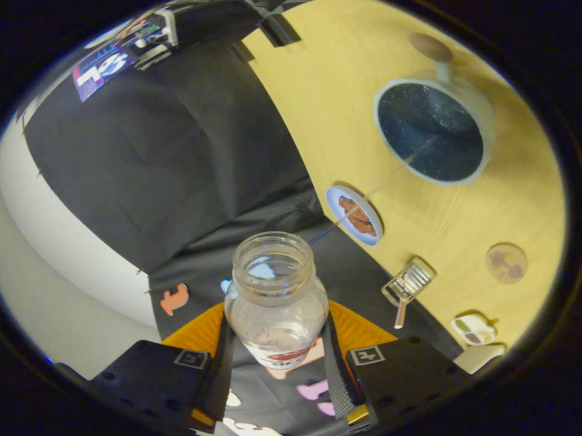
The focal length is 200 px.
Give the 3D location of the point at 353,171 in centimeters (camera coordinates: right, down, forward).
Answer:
(12.8, -11.1, 38.6)

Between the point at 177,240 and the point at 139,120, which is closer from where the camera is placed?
the point at 139,120

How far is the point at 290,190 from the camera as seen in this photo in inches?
46.14

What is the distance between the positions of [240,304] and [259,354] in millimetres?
53

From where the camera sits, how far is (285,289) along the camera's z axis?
0.275 feet

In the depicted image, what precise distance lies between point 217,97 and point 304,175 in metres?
0.71

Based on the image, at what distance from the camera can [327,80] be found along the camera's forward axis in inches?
9.31

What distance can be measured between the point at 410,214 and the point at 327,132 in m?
0.24

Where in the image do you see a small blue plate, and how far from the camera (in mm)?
[353,215], 517 mm

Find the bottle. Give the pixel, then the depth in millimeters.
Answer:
(276, 299), 86 millimeters

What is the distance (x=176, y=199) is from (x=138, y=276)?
919 mm

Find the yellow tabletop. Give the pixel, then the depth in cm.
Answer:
[348, 109], 26.0 cm

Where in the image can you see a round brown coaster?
[431,47]

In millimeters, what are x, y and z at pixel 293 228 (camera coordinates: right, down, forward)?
(11, 60, 989)

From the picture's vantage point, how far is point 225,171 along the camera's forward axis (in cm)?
101.5

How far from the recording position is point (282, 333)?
91mm

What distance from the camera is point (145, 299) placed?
1.37 metres

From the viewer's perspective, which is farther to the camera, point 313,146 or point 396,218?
point 313,146

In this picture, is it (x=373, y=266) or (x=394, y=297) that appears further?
(x=373, y=266)

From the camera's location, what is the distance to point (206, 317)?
0.10 m

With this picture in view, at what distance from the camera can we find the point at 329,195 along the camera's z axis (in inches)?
21.72

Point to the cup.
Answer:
(433, 130)
